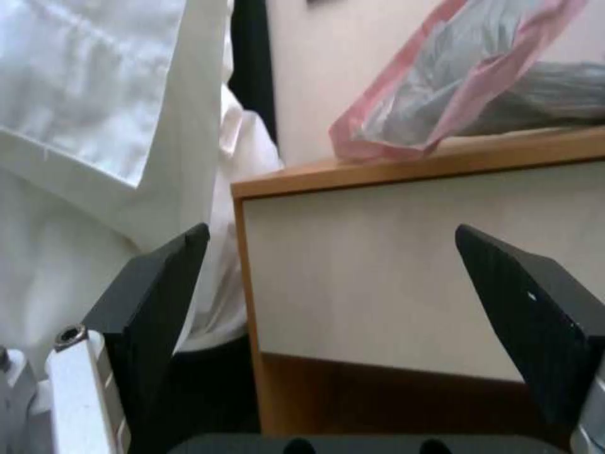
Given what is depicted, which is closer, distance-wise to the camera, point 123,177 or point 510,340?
point 510,340

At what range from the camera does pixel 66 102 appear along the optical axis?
142 mm

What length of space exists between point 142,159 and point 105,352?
0.339 feet

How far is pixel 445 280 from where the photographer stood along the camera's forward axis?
0.282m

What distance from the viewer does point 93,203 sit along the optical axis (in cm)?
18.9

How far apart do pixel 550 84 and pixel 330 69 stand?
401mm

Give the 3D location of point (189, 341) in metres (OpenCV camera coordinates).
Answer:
(-0.136, 0.104, 0.369)

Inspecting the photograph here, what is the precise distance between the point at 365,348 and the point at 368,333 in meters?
0.014

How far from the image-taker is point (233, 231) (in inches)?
17.32

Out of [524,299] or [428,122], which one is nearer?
[524,299]

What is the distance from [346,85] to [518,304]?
56.4 centimetres

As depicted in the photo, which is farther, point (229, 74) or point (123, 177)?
point (229, 74)

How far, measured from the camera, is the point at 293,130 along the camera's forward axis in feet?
2.180

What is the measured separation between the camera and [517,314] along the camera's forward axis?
90mm

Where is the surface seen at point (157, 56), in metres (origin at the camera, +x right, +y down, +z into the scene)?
(-0.071, -0.062, 0.150)

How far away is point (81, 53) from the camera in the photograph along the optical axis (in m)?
0.141

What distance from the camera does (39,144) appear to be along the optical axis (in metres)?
0.141

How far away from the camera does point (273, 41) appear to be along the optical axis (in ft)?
2.137

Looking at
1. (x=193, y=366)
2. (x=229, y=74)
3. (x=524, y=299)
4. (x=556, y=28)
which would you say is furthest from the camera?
(x=229, y=74)

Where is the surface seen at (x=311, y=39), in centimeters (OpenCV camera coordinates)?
(1.6, -28.1, 61.9)

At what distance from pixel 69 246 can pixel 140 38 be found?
122 mm

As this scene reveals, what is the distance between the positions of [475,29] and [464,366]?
22.1 cm

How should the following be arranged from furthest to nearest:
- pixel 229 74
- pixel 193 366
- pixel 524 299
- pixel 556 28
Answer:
pixel 229 74 > pixel 193 366 > pixel 556 28 > pixel 524 299
